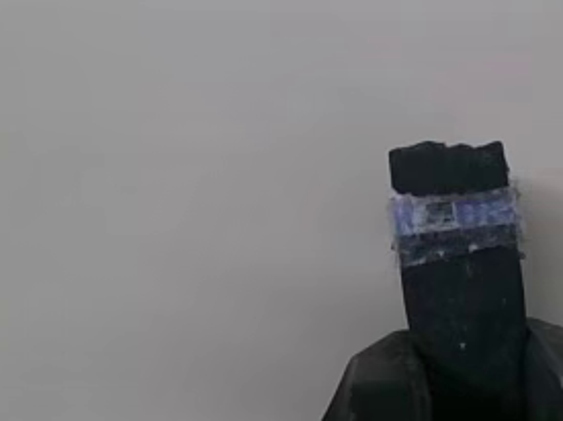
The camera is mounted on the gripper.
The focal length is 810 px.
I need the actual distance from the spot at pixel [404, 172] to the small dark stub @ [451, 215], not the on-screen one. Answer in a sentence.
Going straight from the spot at pixel [404, 172] to the small dark stub @ [451, 215] covers 0.8 cm.
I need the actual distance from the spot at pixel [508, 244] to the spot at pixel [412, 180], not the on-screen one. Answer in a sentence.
Going straight from the spot at pixel [508, 244] to the spot at pixel [412, 180] covers 1.4 cm.
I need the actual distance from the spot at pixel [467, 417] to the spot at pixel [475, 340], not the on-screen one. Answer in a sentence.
Going straight from the spot at pixel [467, 417] to the spot at pixel [475, 340] covers 0.9 cm.
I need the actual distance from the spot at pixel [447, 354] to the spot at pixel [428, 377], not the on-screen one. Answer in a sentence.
Going straight from the spot at pixel [447, 354] to the spot at pixel [428, 377] covers 0.3 cm.
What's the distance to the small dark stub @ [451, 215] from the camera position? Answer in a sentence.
The distance between the camera and the small dark stub @ [451, 215] comes out to 9.4 cm.
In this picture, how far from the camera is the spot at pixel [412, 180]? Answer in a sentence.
The camera sees the spot at pixel [412, 180] at a depth of 9.6 cm.
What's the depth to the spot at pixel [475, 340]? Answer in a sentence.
The depth of the spot at pixel [475, 340] is 9.1 cm.
